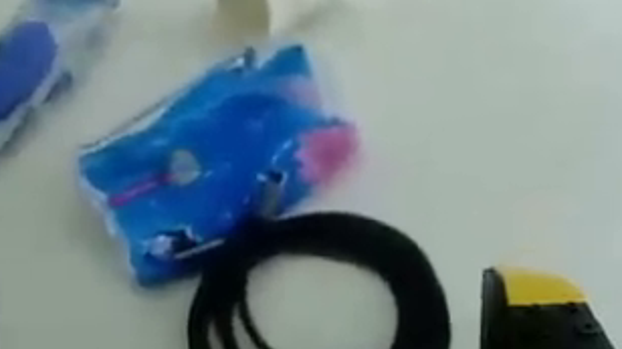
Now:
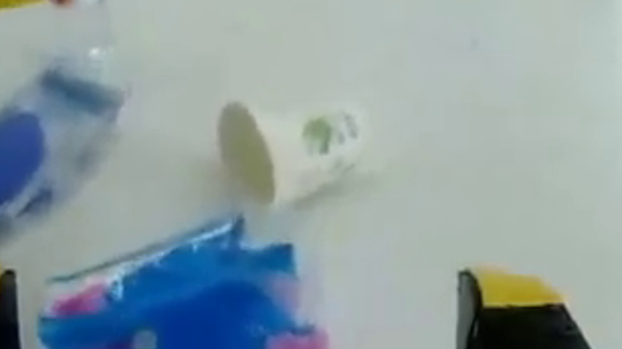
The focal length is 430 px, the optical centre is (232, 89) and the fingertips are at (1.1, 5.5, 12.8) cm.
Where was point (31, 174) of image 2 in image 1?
[48, 67]
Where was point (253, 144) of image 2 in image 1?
out of view
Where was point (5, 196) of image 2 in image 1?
[26, 93]
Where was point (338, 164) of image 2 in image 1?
out of view
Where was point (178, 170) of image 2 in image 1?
[181, 30]
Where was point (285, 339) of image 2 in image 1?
[316, 134]
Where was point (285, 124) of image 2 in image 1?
out of view
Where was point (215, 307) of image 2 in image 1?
[242, 120]
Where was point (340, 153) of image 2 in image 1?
out of view
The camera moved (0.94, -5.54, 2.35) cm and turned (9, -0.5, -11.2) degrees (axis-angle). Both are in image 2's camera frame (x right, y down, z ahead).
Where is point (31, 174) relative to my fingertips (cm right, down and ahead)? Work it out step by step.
Same point in image 1: (48, 67)
Lens distortion: too large to triangulate
Depth ≈ 27.5 cm
Right of the camera ≈ -14.2 cm
Down from the camera ≈ 6.0 cm
From the fingertips = (right, down, depth) - fingertips = (-14.2, 6.0, 27.5) - (1.1, 5.5, 12.8) = (-15.3, 0.5, 14.7) cm
Between the fingers? no
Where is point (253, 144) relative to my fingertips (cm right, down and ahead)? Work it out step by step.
Same point in image 1: out of view, so can't triangulate
Depth ≈ 23.4 cm
Right of the camera = (x - centre x) * depth / focal length = (253 - 232) * 23.4 / 430 = 1.1 cm
Down from the camera = (y - centre y) * depth / focal length = (144 - 89) * 23.4 / 430 = 3.0 cm
From the fingertips = (right, down, depth) - fingertips = (1.1, 3.0, 23.4) - (1.1, 5.5, 12.8) = (0.0, -2.5, 10.6) cm
Between the fingers? no
